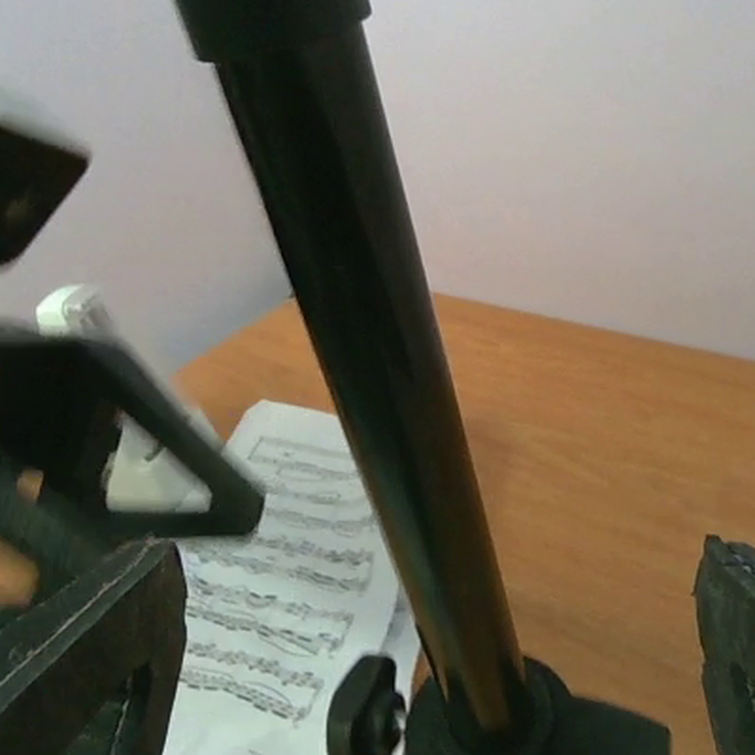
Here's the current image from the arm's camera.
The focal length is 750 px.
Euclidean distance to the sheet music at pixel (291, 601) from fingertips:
17.7 inches
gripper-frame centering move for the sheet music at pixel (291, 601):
left 4.0 inches and down 12.6 inches
